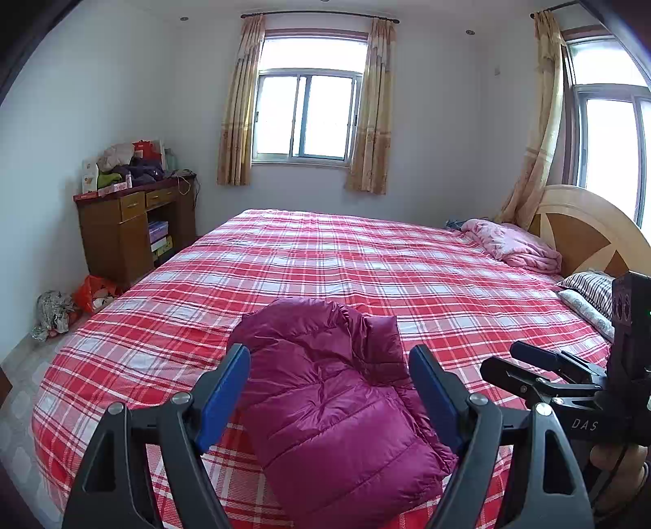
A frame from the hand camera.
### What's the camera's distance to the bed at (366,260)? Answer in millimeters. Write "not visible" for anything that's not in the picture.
863 millimetres

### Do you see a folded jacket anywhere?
yes

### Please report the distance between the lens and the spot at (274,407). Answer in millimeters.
224 millimetres

